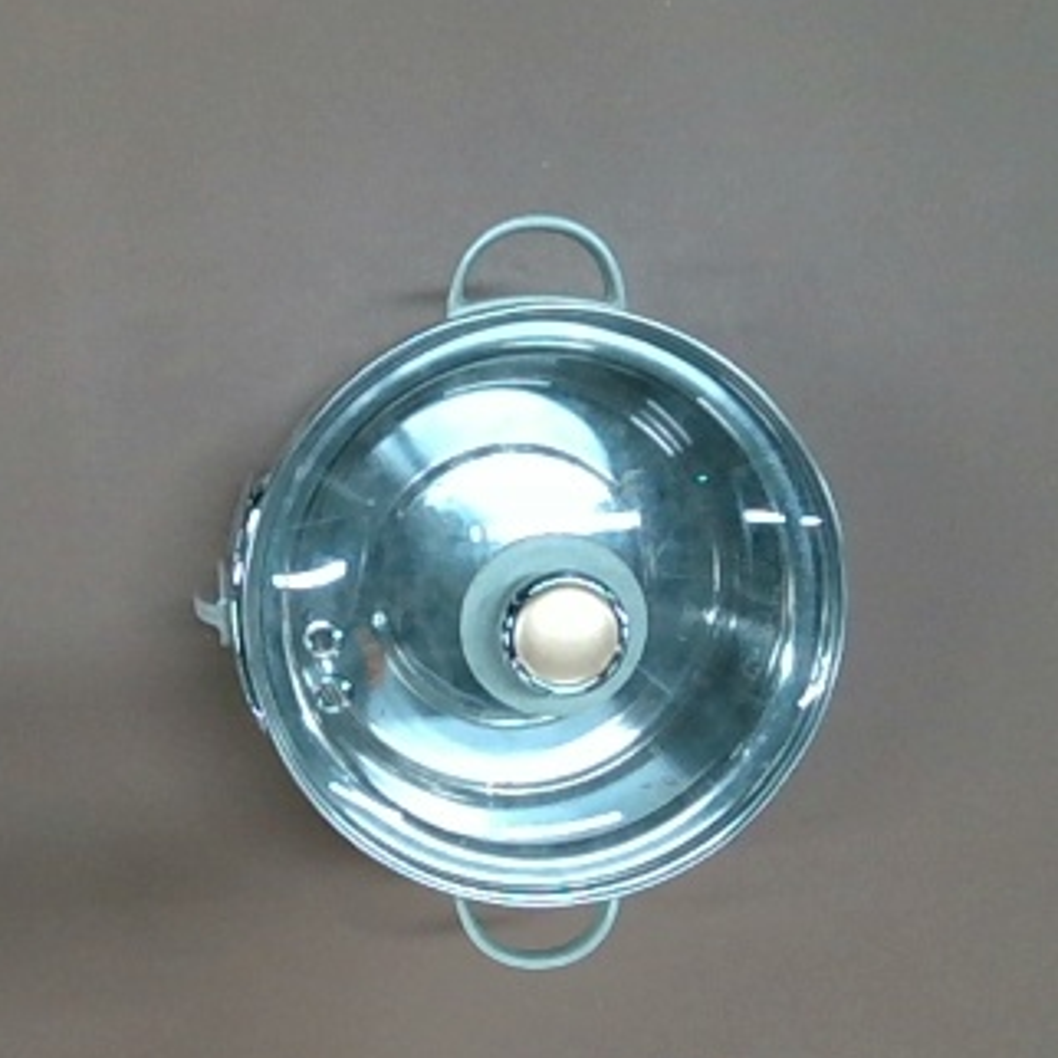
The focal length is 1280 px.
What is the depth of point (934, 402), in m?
0.62
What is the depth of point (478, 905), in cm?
65.4
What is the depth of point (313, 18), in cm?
59.4
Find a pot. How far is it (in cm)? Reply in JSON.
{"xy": [530, 609], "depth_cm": 46.6}
